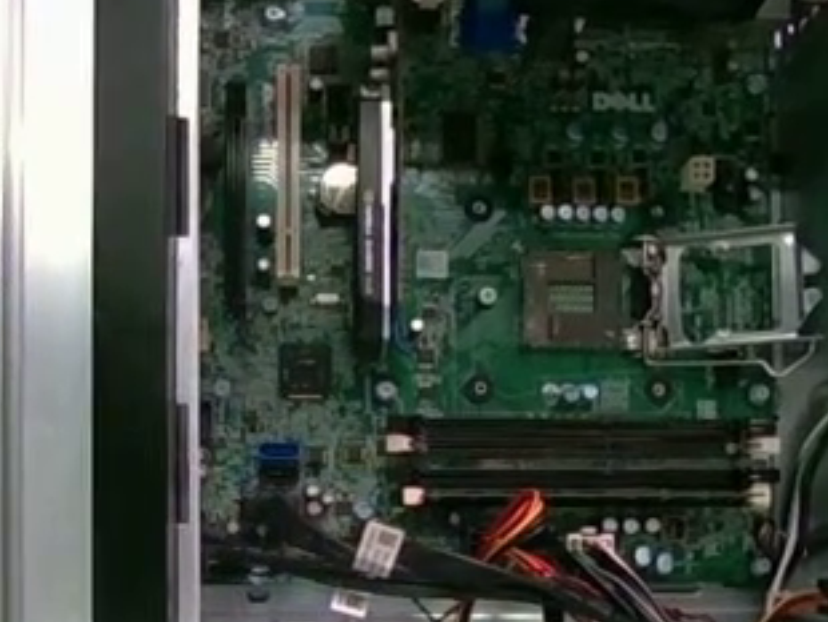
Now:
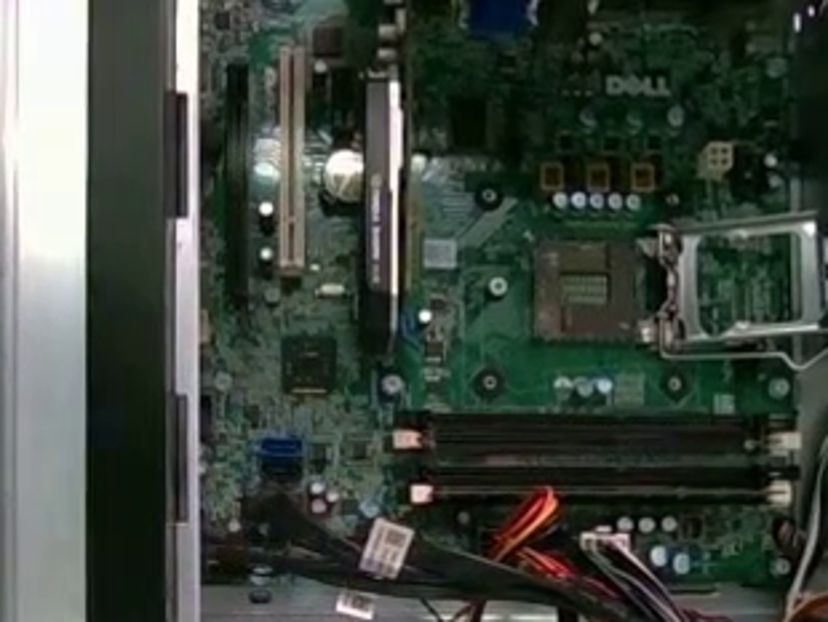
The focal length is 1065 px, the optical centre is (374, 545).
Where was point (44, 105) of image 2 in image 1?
[49, 120]
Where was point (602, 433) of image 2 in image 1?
[588, 438]
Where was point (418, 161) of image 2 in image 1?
[410, 174]
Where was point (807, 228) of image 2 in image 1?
[787, 239]
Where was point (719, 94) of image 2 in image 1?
[702, 110]
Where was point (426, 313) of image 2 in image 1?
[418, 322]
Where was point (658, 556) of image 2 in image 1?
[642, 556]
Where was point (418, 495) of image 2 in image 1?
[410, 497]
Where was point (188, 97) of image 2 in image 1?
[189, 120]
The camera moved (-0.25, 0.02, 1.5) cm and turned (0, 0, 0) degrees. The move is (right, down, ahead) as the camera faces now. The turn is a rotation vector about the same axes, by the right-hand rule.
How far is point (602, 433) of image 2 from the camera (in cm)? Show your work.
Same point in image 1: (588, 438)
Lens distortion: small
Without the rotation = (588, 438) rotated by (0, 0, 0) degrees = (588, 438)
Parallax in x = 588 - 602 = -14 px
Pixels from centre = 588 - 374 = 214 px
Depth = (focal length * move right - pixels from centre * move ahead) / parallax = (1065 * (-0.25) - 214 * 1.5) / (-14) = (-266.25 - 321) / (-14) = -587.25 / (-14) = 41.9 cm
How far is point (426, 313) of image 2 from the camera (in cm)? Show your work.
Same point in image 1: (418, 322)
Lens distortion: small
Without the rotation = (418, 322) rotated by (0, 0, 0) degrees = (418, 322)
Parallax in y = 322 - 313 = 9 px, too small to triangulate
Depth: about 41.3 cm
